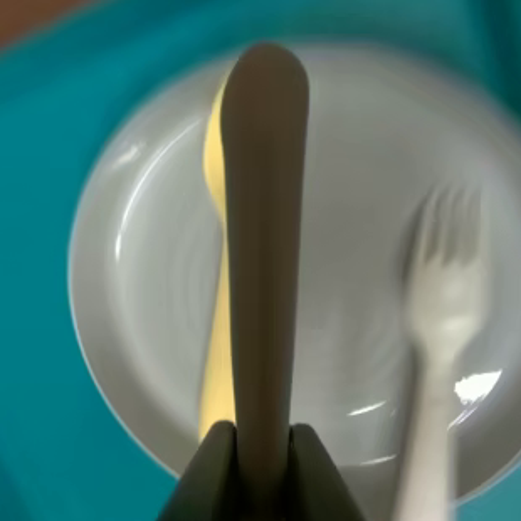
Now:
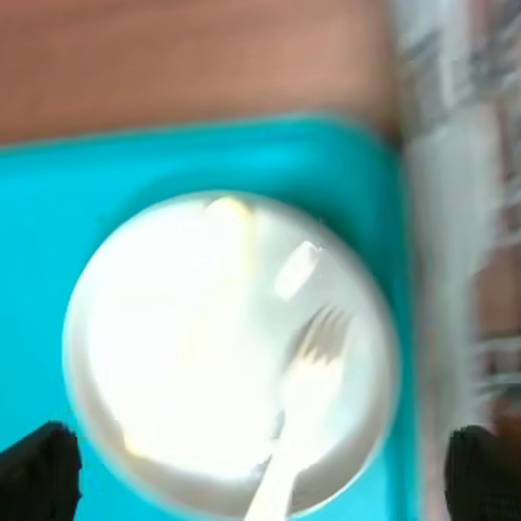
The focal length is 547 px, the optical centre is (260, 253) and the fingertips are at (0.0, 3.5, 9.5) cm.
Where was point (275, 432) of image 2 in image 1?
[409, 380]
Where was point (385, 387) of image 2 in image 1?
out of view
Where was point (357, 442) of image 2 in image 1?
out of view
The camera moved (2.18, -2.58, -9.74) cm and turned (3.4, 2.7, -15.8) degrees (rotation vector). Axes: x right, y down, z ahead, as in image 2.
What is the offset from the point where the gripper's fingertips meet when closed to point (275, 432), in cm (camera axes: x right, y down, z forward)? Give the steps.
Match in image 1: (409, 380)
Lens distortion: small
With the camera's turn undone = (409, 380) rotated by (-3.4, -2.7, 15.8) degrees = (340, 446)
Disparity in x = 340 − 275 = 65 px
Pixels from centre = 340 − 260 = 80 px
Depth = (focal length × move right − pixels from centre × move ahead) ÷ disparity = (547 × 2.18 − 80 × (-9.74)) ÷ 65 = (1192.46 − (-779.2)) ÷ 65 = 1971.66 ÷ 65 = 30.3 cm
Right of the camera = (x − centre x) × depth ÷ focal length = (275 − 260) × 30.3 ÷ 547 = 0.8 cm
Down from the camera = (y − centre y) × depth ÷ focal length = (432 − 253) × 30.3 ÷ 547 = 9.9 cm
From the fingertips = (right, down, depth) − fingertips = (0.8, 9.9, 30.3) − (0.0, 3.5, 9.5) = (0.8, 6.4, 20.8) cm
Between the fingers? no
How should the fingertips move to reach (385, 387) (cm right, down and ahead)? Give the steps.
Match in image 1: out of view, so can't triangulate
Depth ≈ 28.6 cm
Right of the camera = (x − centre x) × depth ÷ focal length = (385 − 260) × 28.6 ÷ 547 = 6.5 cm
Down from the camera = (y − centre y) × depth ÷ focal length = (387 − 253) × 28.6 ÷ 547 = 7.0 cm
From the fingertips = (right, down, depth) − fingertips = (6.5, 7.0, 28.6) − (0.0, 3.5, 9.5) = (6.5, 3.5, 19.1) cm
Between the fingers? no
